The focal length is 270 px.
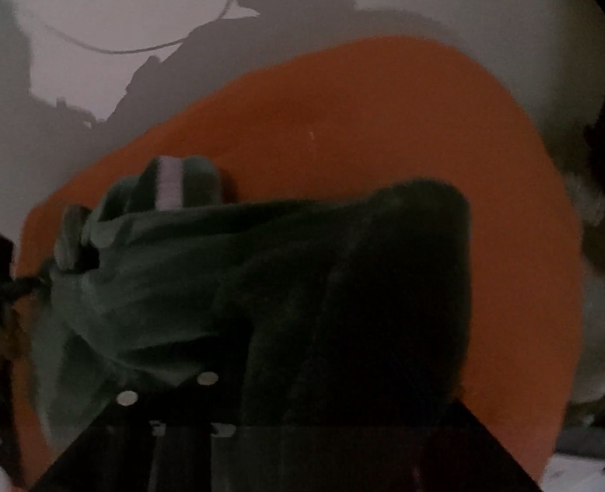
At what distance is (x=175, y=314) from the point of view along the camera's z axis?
4.63 inches

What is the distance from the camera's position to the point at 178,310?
11.8 cm

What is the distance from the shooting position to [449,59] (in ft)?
0.592

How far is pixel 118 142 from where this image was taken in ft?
1.337

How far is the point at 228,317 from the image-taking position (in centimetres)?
11.9
